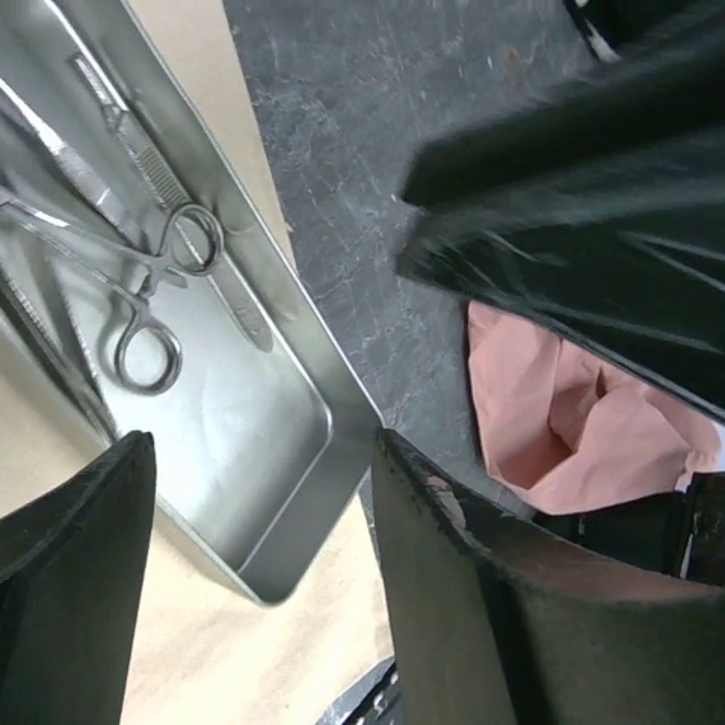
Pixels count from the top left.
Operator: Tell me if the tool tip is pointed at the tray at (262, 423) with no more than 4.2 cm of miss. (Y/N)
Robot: N
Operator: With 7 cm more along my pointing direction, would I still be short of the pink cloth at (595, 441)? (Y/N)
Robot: Y
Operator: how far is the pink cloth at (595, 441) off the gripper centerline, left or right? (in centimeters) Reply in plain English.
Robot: The side offset from the fingertips to the pink cloth at (595, 441) works out to 20.1 cm to the right.
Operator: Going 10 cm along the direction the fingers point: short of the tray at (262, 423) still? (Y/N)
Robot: N
